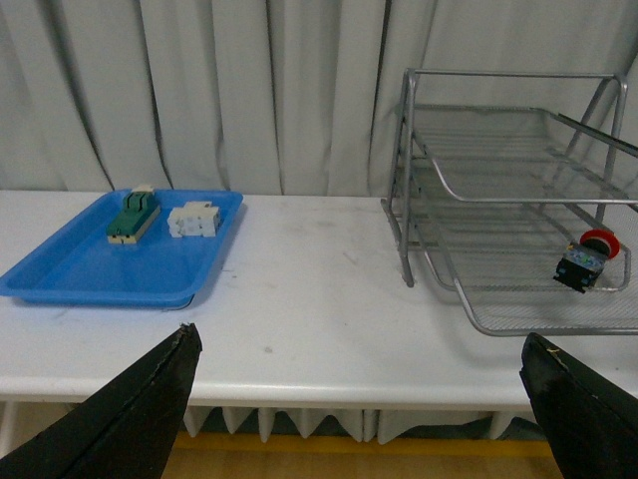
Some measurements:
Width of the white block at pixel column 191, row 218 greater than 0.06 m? yes
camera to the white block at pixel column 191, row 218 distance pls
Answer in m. about 0.647 m
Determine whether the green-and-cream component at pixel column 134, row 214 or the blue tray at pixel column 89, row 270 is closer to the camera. the blue tray
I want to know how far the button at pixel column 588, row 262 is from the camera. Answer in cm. about 39.3 cm
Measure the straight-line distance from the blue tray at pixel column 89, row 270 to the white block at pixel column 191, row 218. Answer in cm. about 16.8 cm
